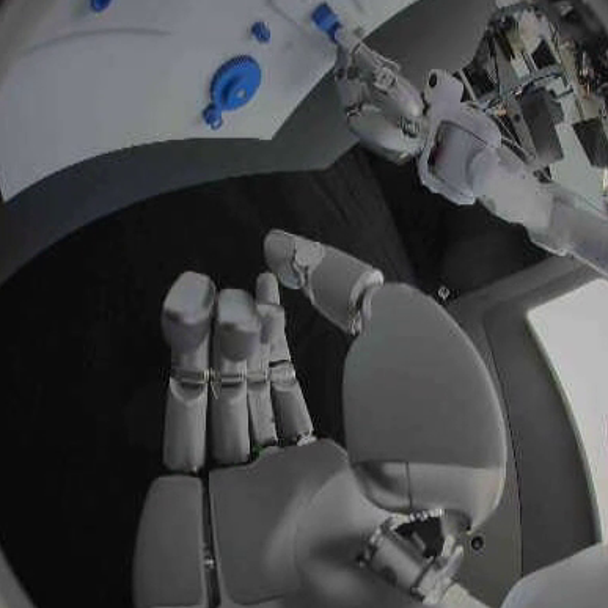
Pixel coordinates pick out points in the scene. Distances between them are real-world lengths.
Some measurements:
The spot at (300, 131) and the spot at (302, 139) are 4 cm apart.
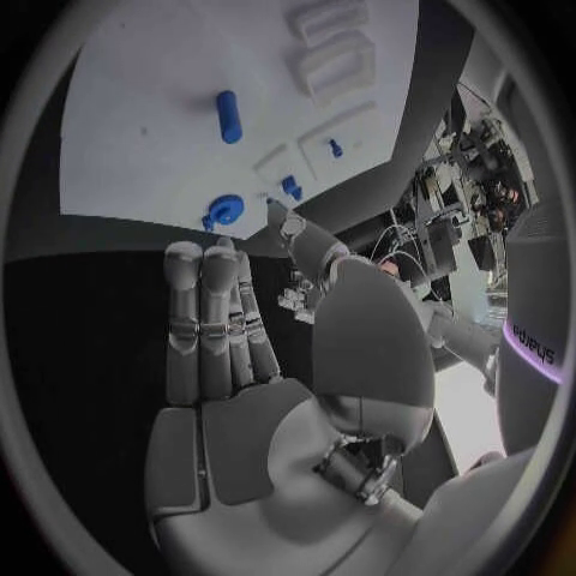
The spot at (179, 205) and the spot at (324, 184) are 27 cm apart.
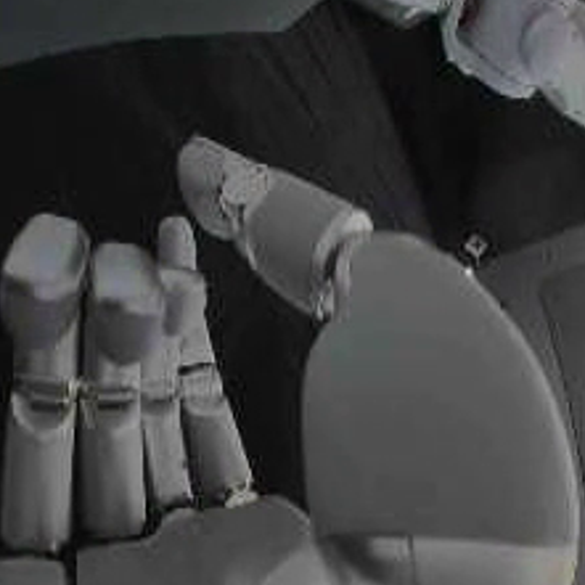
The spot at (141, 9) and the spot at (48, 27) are 12 cm apart.
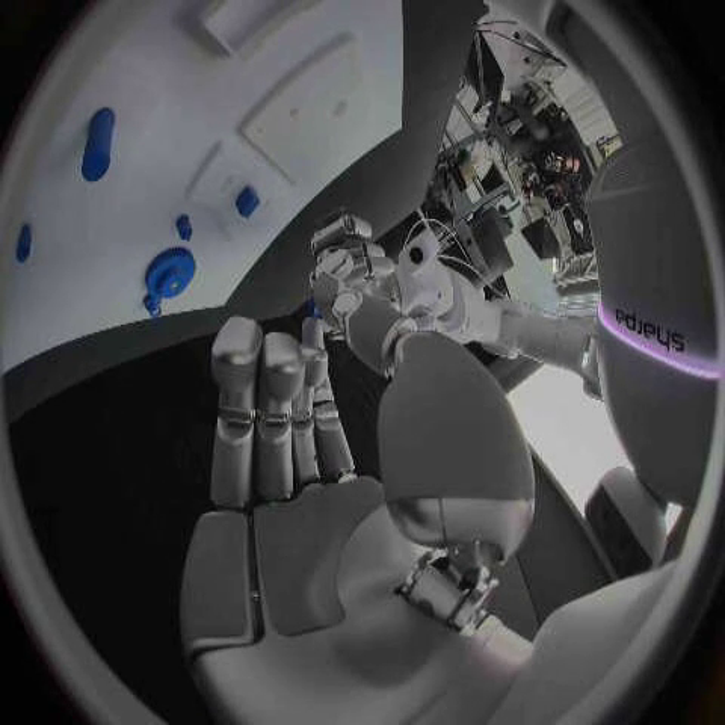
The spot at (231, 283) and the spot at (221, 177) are 20 cm apart.
